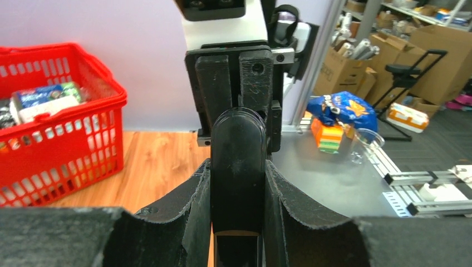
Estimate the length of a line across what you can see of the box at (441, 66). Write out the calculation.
Actual size ≈ 88.4 cm
Edges: (441, 26), (441, 104)
Size in the image = 104 − 26 = 78 px
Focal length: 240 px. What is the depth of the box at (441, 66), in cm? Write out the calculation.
Distance from the camera = focal length × actual size ÷ size in the image = 240 × 88.4 ÷ 78 = 272.0 cm
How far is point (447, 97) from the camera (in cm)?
284.7
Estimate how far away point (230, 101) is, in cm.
16.5
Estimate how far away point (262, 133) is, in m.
0.12
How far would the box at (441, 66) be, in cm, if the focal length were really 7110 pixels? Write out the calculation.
Distance from the camera = focal length × actual size ÷ size in the image = 7110 × 88.4 ÷ 78 = 8058.0 cm
